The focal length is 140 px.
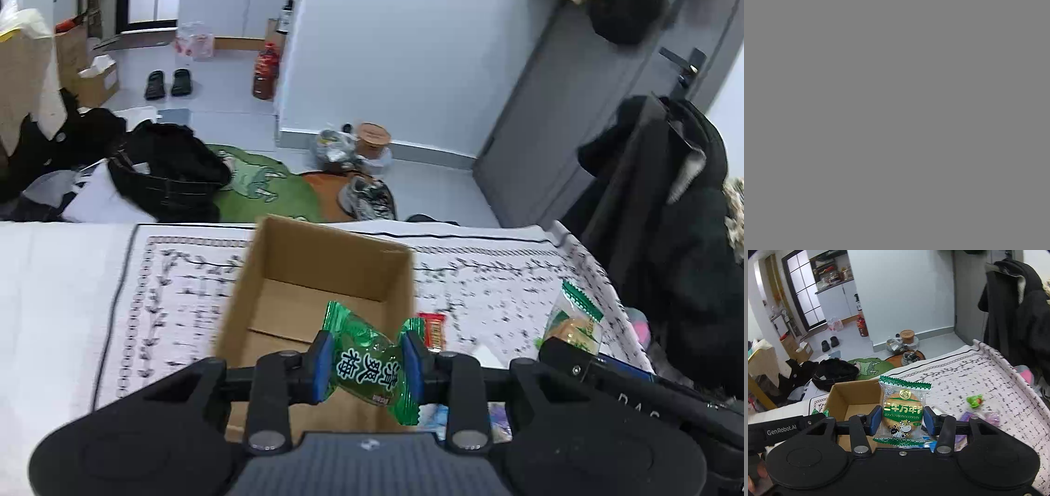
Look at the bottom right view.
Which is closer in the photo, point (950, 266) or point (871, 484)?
point (871, 484)

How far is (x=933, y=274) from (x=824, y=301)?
1855mm

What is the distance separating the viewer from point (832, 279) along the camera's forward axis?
175.3 centimetres

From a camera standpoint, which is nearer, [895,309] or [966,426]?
[966,426]

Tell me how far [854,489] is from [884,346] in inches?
55.86

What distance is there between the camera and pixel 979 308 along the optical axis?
59.0 centimetres

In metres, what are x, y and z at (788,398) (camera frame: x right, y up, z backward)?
(-1.118, -0.232, -1.022)

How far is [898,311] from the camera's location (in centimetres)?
123.8

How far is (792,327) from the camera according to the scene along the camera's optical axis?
7.089 ft

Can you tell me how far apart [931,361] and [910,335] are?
2.705ft

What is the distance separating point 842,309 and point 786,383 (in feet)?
5.32

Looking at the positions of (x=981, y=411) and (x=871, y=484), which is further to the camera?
(x=981, y=411)

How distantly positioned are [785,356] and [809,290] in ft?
5.60

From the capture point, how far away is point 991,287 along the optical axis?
30.1cm

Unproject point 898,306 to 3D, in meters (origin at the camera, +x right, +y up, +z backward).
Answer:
(-0.047, 0.626, -1.208)

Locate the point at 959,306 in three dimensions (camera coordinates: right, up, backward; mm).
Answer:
(564, 677, -1230)

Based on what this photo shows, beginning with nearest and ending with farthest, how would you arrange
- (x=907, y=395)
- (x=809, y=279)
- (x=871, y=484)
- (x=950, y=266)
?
(x=871, y=484) → (x=907, y=395) → (x=950, y=266) → (x=809, y=279)

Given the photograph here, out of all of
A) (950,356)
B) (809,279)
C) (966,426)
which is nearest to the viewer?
(966,426)

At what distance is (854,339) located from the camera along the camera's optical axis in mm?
1715

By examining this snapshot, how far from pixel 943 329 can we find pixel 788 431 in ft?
5.13

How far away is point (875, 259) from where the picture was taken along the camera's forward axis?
2.808 ft

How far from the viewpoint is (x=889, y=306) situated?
119.1 cm

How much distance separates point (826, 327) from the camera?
238.3cm
